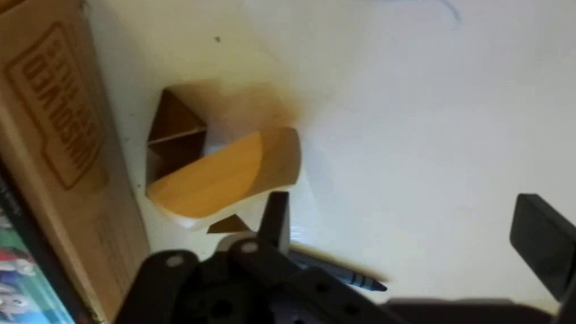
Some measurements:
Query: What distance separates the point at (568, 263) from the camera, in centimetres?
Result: About 11.9 cm
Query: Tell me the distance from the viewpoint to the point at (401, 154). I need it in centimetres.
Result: About 19.2 cm
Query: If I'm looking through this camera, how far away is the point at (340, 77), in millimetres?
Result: About 170 mm
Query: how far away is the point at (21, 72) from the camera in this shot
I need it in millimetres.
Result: About 135 mm
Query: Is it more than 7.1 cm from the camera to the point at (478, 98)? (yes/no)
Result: Yes
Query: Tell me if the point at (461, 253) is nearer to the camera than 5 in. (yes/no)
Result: No
